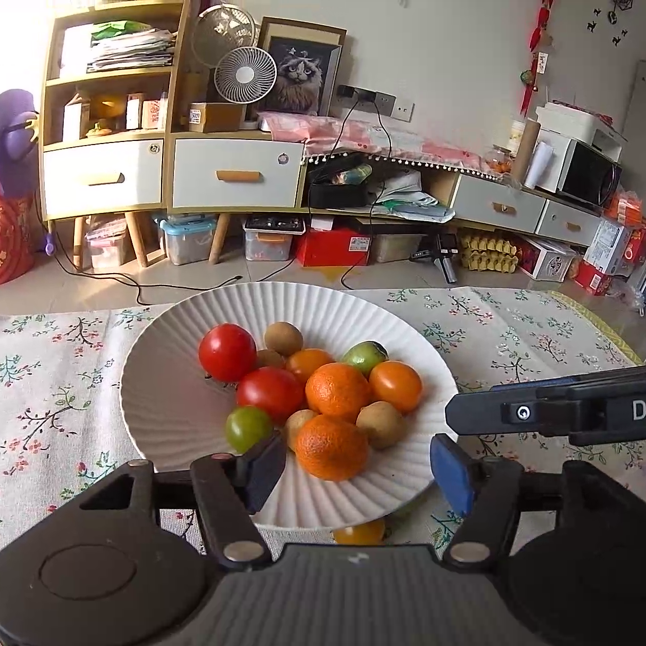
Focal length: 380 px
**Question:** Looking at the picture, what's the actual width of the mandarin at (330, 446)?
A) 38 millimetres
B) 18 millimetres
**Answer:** A

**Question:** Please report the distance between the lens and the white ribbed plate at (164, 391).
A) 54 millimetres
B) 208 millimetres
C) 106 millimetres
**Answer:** B

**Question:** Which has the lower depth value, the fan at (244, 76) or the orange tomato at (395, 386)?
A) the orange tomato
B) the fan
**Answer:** A

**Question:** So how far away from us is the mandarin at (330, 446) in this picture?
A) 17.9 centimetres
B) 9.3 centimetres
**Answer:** A

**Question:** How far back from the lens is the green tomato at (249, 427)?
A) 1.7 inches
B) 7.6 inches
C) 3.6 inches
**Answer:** B

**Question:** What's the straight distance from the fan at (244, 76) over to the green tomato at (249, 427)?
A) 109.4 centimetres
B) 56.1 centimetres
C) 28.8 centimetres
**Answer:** A

